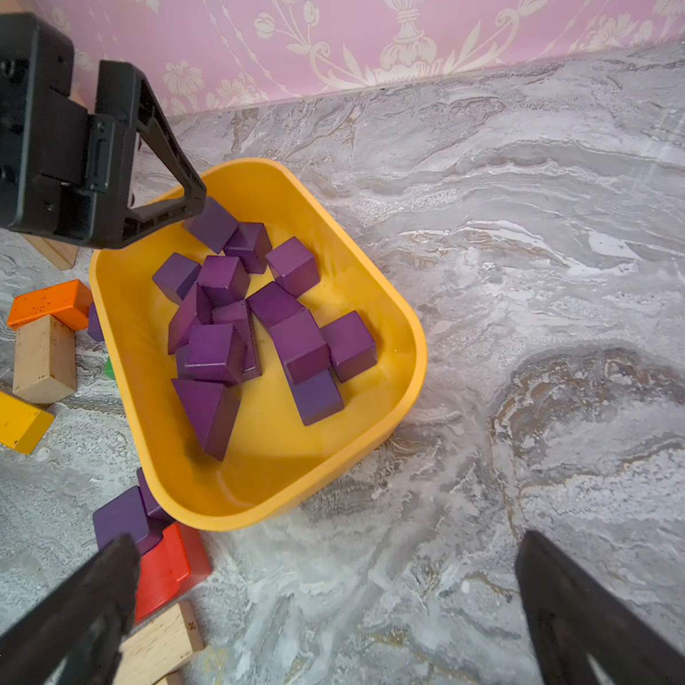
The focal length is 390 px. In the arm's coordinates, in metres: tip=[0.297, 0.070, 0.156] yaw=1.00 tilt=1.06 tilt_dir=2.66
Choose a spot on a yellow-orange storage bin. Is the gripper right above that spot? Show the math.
Yellow-orange storage bin: pixel (412, 355)
Where the gripper would land: (364, 587)
Offset right in the image ≈ 0.037 m
Offset up in the image ≈ 0.098 m
Image right, in the arm's axes = (cos(yaw), sin(yaw)) = (cos(1.00), sin(1.00)) = (0.540, 0.841)
Image up, in the arm's axes = (-sin(yaw), cos(yaw)) = (-0.841, 0.540)
Move = offset right × image right + offset up × image up = 0.037 × (0.540, 0.841) + 0.098 × (-0.841, 0.540) = (-0.062, 0.084) m
Goal = tip + move = (0.297, 0.070) + (-0.062, 0.084) = (0.235, 0.154) m
Length of the move = √((-0.062)² + 0.084²) = 0.104 m
Lined up (within 0.02 m)? 0.104 ≥ 0.02, so no
